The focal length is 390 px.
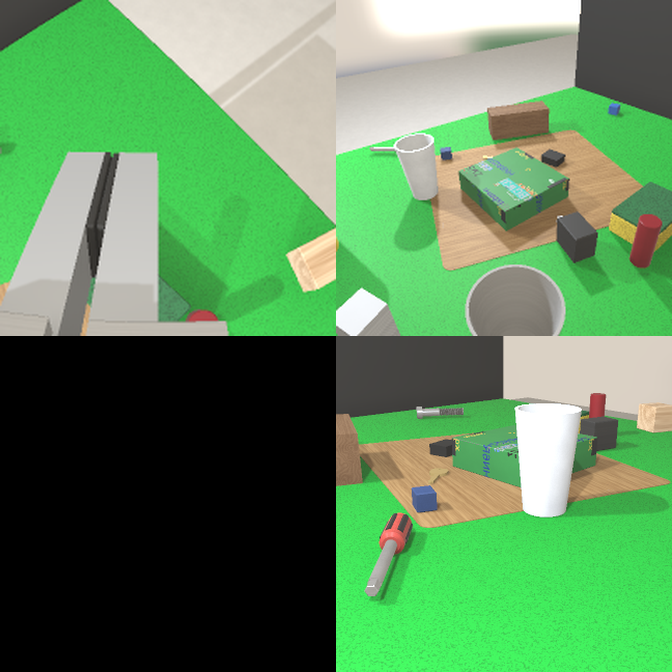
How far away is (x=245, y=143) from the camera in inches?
17.70

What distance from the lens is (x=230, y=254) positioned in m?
0.404

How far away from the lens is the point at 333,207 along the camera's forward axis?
4.043 feet

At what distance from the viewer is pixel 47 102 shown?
47.4cm

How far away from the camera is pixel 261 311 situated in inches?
15.01

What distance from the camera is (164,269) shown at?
400 millimetres
